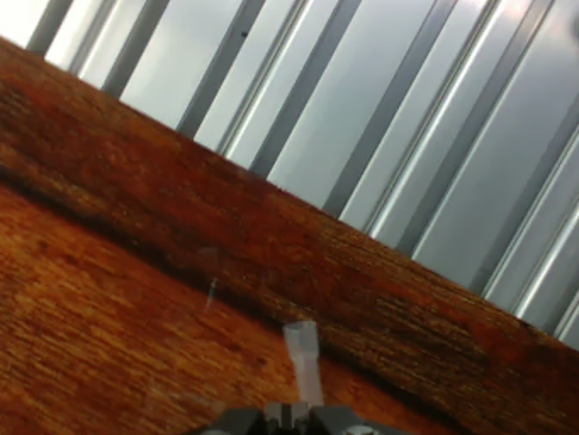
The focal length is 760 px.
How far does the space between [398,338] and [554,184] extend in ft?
0.345

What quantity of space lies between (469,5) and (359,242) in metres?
0.123

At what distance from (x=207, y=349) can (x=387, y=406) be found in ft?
0.301

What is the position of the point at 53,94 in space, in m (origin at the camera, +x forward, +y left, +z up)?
(0.367, 0.112, 0.059)

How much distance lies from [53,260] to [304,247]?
12.2 centimetres

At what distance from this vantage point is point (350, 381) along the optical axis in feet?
1.226

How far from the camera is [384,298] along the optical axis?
370 mm

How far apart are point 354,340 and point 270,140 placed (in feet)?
0.344

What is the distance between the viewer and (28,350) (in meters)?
0.378

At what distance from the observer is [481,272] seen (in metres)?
0.369

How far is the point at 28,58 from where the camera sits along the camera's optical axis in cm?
36.6

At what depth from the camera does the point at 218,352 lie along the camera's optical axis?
1.229 feet

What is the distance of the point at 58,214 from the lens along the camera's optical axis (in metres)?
0.372

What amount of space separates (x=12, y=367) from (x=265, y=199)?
14.9 cm

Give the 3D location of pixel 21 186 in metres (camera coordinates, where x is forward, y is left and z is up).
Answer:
(0.371, 0.129, 0.015)

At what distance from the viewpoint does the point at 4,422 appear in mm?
382

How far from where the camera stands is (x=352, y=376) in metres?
0.373

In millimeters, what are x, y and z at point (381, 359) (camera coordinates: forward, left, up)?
(372, -44, -69)
